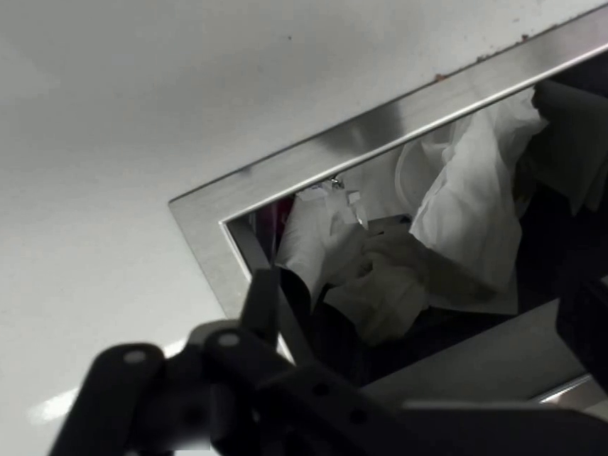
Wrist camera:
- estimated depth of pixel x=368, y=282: 47 centimetres
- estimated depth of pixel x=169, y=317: 24 centimetres
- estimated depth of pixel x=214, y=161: 22 centimetres
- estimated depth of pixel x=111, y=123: 21 centimetres
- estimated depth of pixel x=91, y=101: 21 centimetres
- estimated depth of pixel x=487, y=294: 47 centimetres
